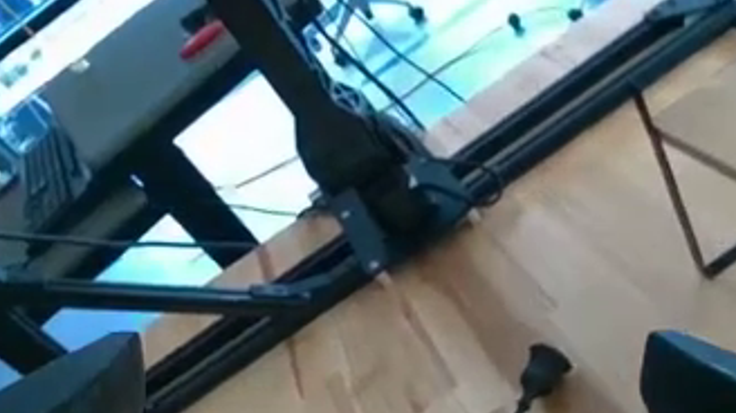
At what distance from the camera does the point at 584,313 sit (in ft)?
1.880

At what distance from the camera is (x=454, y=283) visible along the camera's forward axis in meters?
0.672

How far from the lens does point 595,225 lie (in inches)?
25.02

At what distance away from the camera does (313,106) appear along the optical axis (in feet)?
2.073

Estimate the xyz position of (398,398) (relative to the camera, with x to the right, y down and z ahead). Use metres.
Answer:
(0.025, 0.162, 0.608)

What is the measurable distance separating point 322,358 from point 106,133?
1.931 ft

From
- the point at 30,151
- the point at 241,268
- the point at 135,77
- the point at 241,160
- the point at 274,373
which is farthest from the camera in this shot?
the point at 241,160

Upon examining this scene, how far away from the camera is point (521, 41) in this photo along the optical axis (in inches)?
110.09

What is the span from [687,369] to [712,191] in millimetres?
551

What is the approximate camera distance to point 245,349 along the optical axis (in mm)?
750

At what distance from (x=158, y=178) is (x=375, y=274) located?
19.56 inches

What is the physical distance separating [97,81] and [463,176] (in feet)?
2.734

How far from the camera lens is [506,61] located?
2750 millimetres

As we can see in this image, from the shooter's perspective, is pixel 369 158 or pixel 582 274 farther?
pixel 369 158

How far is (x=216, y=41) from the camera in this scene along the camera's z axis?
1106mm

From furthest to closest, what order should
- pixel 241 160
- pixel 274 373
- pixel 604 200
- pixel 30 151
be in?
pixel 241 160 → pixel 30 151 → pixel 274 373 → pixel 604 200

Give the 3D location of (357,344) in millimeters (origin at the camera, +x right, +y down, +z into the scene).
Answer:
(-10, 131, 683)

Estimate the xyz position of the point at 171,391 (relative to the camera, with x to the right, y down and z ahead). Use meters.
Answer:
(-0.210, 0.198, 0.763)

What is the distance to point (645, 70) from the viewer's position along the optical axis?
2.406 ft

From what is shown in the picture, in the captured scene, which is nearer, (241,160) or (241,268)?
(241,268)

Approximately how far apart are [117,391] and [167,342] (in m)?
0.786

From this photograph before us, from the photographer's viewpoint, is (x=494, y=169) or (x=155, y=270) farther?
(x=155, y=270)

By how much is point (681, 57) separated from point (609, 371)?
1.183ft
